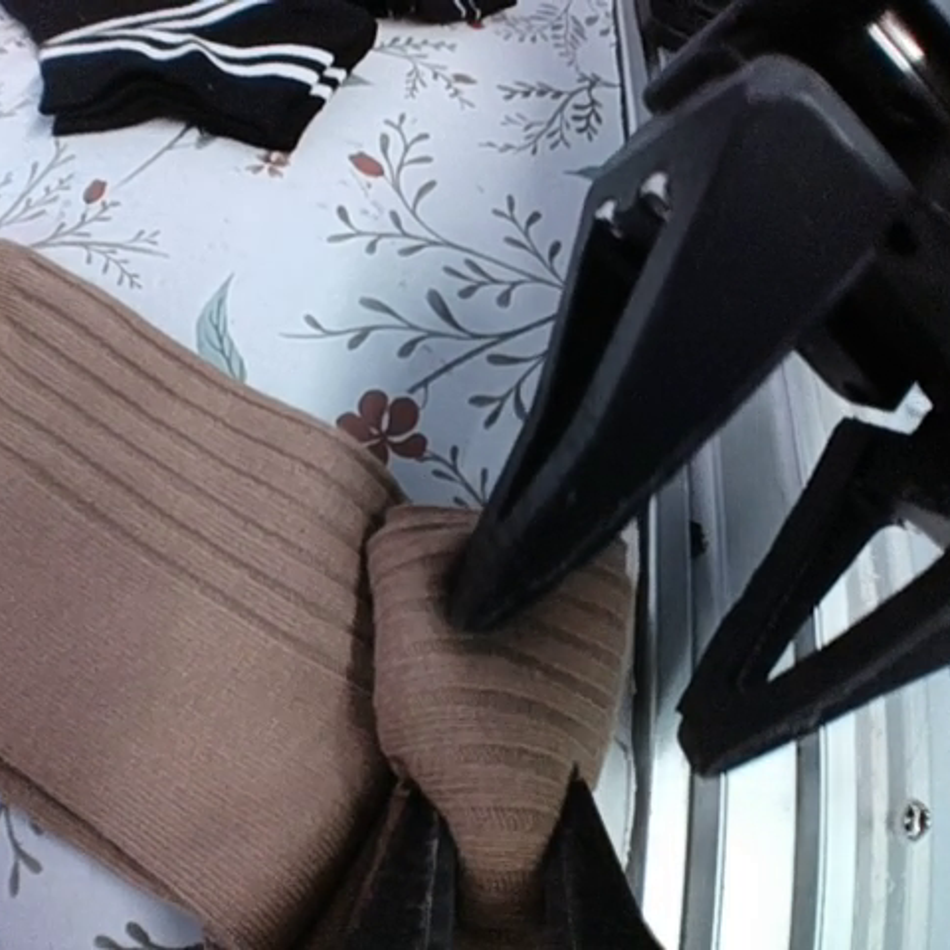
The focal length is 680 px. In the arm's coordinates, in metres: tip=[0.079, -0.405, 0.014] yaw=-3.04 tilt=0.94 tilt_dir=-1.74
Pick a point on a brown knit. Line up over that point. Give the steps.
Brown knit: pixel (123, 574)
Going straight down, the gripper lands at: (501, 807)
Offset right in the image ≈ -0.061 m
Offset up in the image ≈ 0.032 m
Image right, in the arm's axes = (cos(yaw), sin(yaw)) = (cos(-3.04), sin(-3.04)) = (-0.995, -0.101)
Image up, in the arm's axes = (-sin(yaw), cos(yaw)) = (0.101, -0.995)
Move = offset right × image right + offset up × image up = -0.061 × (-0.995, -0.101) + 0.032 × (0.101, -0.995) = (0.064, -0.026) m
Target = tip + move = (0.079, -0.405) + (0.064, -0.026) = (0.143, -0.431) m
Distance to move = √(0.064² + (-0.026)²) = 0.069 m
Lined up before moving (within 0.02 m)? 0.069 ≥ 0.02, so no
